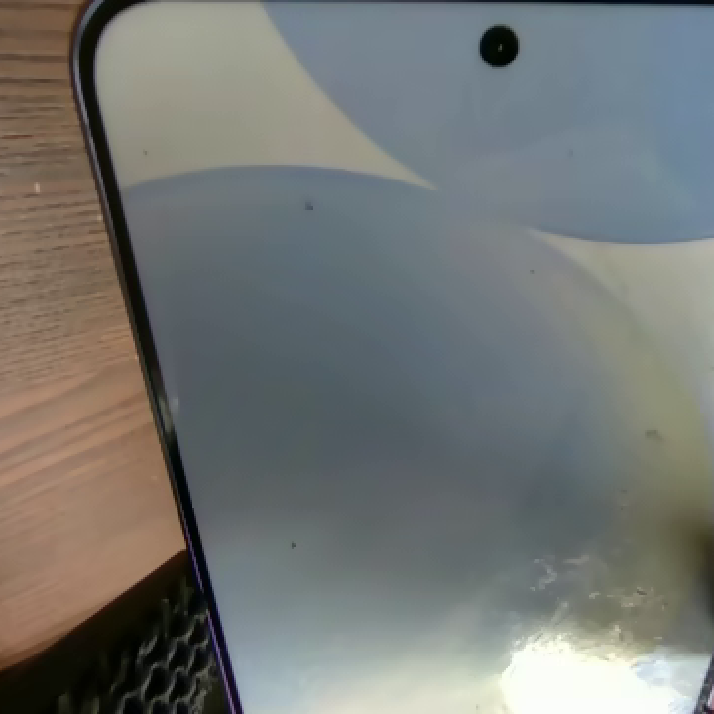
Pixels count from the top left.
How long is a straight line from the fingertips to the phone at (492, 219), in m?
Roughly 0.057 meters.
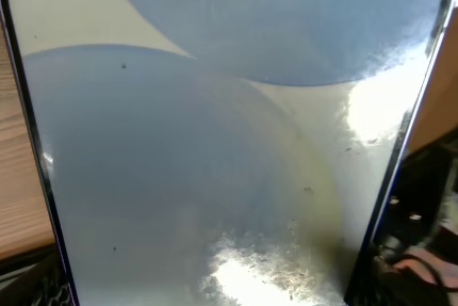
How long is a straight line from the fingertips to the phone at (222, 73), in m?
Roughly 0.057 meters.
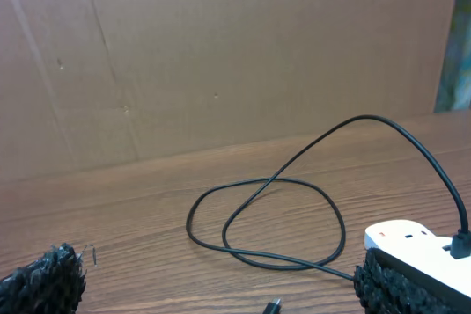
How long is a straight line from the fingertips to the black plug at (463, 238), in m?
Roughly 0.136 meters.
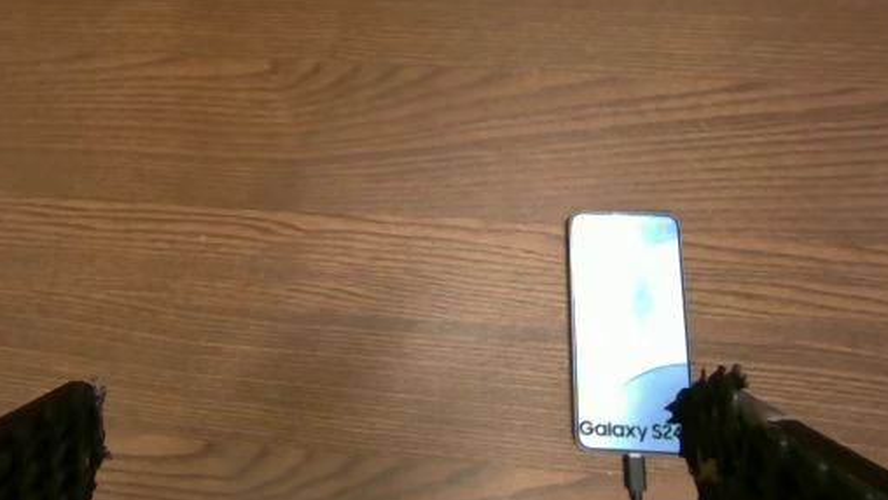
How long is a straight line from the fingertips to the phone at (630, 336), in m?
Roughly 0.334 meters.
